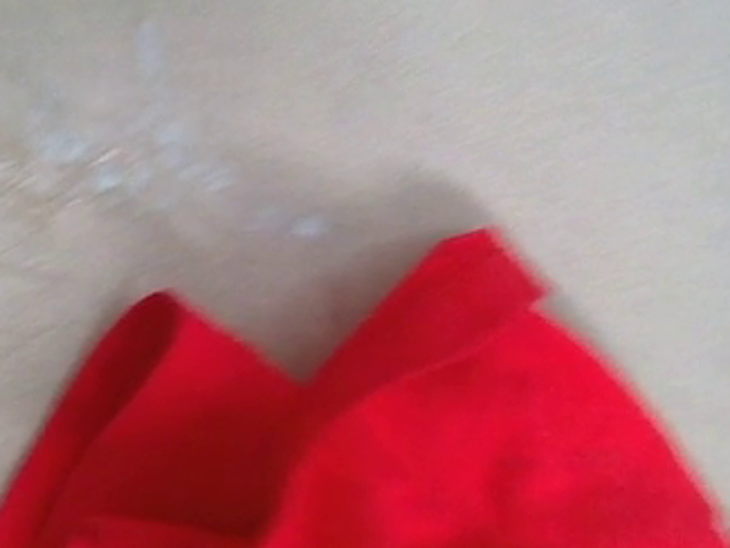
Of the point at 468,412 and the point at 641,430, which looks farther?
the point at 641,430

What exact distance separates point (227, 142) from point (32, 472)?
77 millimetres

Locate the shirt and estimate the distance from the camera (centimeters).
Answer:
(365, 544), 16.8 centimeters

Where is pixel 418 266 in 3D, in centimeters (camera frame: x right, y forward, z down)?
(1.1, 19.0, -0.1)

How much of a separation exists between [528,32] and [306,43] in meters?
0.066

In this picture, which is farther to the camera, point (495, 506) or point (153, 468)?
point (495, 506)

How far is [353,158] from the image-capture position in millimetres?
201

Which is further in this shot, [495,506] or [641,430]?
[641,430]

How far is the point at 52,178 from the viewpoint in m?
0.164

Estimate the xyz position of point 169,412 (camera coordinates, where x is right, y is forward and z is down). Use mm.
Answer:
(-37, 161, 26)

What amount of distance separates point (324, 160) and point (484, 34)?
0.057 m

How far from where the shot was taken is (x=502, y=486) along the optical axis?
0.193 m

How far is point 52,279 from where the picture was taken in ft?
0.535

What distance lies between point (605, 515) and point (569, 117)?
0.337 feet

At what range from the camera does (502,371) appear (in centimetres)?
19.7

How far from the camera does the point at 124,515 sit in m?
0.157

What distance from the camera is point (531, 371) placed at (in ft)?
0.658

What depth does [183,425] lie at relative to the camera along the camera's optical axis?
0.162 m
